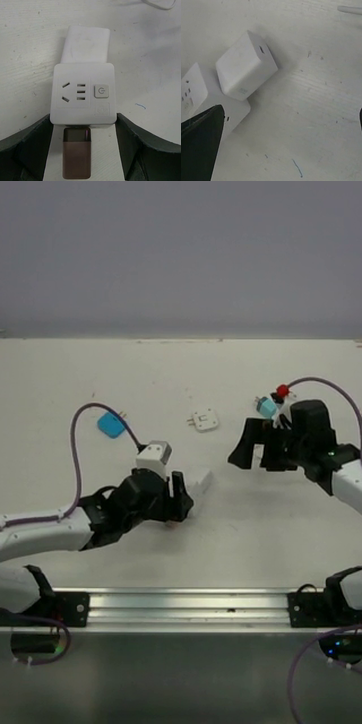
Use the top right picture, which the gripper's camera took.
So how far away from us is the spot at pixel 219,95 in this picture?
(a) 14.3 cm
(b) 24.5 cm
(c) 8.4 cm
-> (b) 24.5 cm
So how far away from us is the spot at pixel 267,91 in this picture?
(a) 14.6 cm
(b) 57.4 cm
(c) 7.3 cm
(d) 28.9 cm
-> (d) 28.9 cm
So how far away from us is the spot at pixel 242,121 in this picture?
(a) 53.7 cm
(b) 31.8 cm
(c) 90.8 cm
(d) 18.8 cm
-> (b) 31.8 cm
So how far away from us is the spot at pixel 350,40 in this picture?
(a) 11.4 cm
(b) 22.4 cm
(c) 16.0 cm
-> (b) 22.4 cm
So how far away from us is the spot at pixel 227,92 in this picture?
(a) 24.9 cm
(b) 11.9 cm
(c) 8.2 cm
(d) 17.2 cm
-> (a) 24.9 cm
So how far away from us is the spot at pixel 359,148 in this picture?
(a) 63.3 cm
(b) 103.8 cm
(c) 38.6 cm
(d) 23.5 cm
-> (d) 23.5 cm
